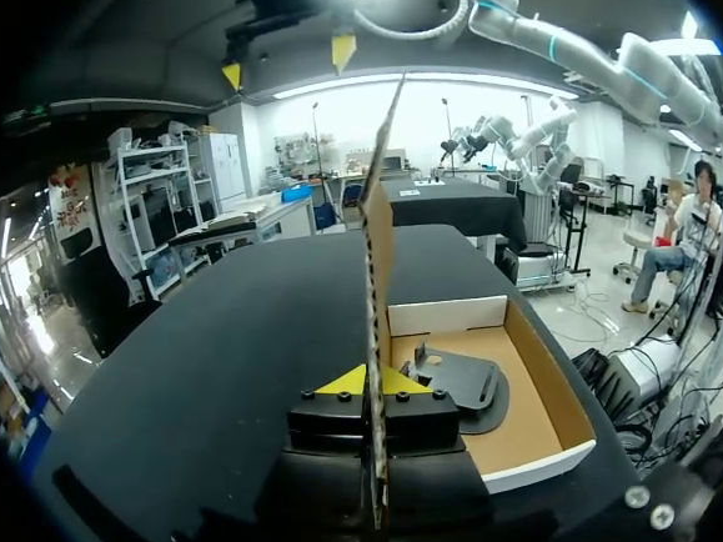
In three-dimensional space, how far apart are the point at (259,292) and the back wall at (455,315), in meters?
~0.351m
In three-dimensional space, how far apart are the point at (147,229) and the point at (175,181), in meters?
~0.966m
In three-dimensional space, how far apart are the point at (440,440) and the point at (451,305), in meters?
~0.231m
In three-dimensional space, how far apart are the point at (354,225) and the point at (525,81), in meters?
~3.979m
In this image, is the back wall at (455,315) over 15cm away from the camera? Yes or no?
yes
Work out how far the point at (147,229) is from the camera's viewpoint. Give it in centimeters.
Looks like 205.2cm.
